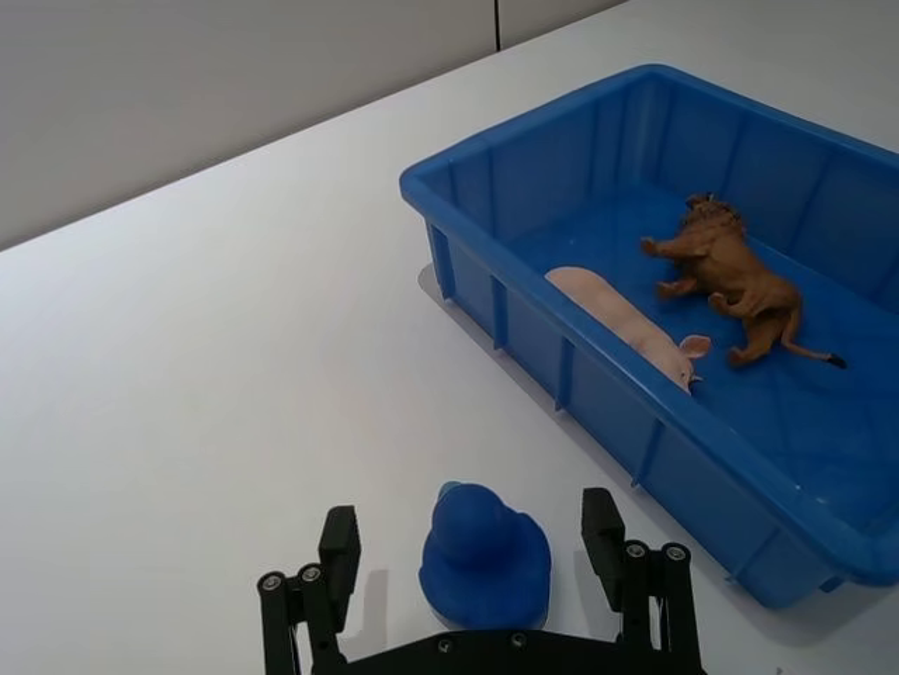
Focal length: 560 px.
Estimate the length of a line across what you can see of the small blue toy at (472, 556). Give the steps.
Actual size ≈ 4.3 cm
Opposite edges: (423, 550), (551, 566)
Apparent size = √((551 - 423)² + (566 - 550)²) = 129 px
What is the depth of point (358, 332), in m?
0.29
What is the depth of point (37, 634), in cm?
20.5
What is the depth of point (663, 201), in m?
0.34
